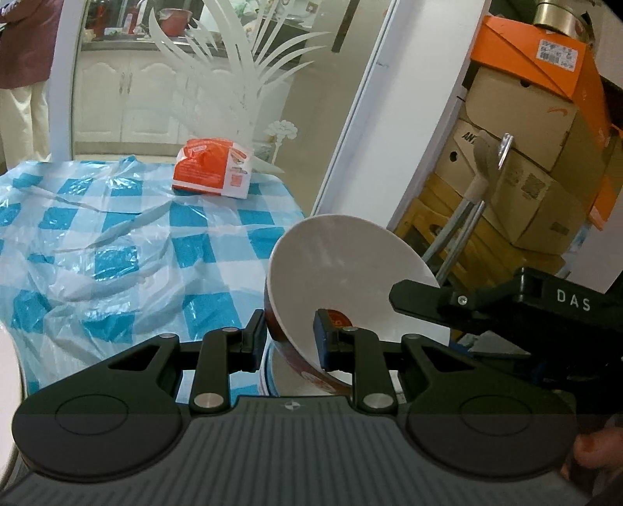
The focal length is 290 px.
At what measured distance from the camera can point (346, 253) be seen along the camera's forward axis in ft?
0.594

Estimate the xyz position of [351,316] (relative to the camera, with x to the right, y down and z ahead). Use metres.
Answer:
(0.034, 0.049, 0.184)

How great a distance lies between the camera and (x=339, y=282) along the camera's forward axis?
183mm

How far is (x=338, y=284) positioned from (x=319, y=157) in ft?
1.649

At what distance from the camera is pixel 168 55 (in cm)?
37.9

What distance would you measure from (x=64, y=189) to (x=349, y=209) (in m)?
0.561

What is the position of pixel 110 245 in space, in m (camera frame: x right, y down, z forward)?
(-0.209, 0.003, 0.268)

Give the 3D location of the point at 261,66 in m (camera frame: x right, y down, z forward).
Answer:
(-0.070, -0.324, 0.455)

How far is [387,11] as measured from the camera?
0.429m

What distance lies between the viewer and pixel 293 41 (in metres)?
0.440

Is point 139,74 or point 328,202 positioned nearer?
point 139,74

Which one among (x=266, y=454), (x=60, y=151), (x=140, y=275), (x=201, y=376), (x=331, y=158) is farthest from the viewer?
(x=331, y=158)

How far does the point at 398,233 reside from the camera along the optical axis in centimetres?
51.1

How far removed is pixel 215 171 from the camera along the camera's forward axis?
0.398 meters

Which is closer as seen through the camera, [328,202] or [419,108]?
[419,108]

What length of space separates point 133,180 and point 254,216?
202 millimetres

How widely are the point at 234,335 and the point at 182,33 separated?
1.656 feet

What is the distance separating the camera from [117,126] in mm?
421

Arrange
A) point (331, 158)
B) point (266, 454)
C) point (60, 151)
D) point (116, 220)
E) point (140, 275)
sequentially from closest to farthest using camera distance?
point (266, 454), point (140, 275), point (116, 220), point (60, 151), point (331, 158)

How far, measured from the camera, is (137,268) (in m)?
0.258

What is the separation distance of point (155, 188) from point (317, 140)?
1.201 feet

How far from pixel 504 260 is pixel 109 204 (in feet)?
1.795
